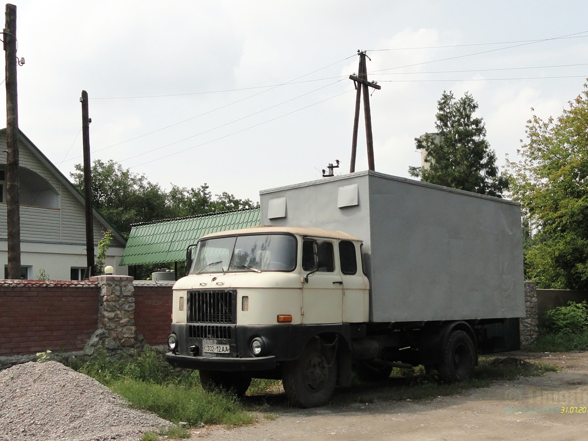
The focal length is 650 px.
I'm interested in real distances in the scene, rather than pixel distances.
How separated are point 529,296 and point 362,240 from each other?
9.89 metres

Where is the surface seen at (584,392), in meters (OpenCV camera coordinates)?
(4.54, 2.69, 10.07)

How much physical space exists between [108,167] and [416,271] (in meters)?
36.4

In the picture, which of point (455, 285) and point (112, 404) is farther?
point (455, 285)

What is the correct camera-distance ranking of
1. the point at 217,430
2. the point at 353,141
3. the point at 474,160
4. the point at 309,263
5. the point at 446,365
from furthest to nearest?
the point at 474,160 → the point at 353,141 → the point at 446,365 → the point at 309,263 → the point at 217,430

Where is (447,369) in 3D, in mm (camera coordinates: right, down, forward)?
(2595, 2506, 10897)

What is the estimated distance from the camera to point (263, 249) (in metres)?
9.01

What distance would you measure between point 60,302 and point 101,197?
1329 inches

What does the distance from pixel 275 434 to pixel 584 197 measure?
16346mm

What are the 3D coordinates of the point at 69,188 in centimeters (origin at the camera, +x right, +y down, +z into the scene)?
(-763, -110, 2209)

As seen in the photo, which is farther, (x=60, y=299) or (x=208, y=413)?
(x=60, y=299)

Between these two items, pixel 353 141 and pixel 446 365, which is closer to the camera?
pixel 446 365

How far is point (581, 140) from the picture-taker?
21.2 m

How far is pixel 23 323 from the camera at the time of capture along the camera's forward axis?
9947 mm

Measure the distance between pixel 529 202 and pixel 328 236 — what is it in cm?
1600

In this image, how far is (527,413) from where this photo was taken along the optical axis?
8.38 metres

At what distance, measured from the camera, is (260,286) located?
8.48m

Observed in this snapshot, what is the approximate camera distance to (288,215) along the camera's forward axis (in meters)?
11.0

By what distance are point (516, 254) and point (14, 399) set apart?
9436mm

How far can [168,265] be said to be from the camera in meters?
34.3

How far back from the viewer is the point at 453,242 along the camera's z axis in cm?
1136

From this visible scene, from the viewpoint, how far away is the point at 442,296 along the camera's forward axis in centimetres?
1099

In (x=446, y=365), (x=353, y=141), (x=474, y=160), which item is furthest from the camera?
(x=474, y=160)
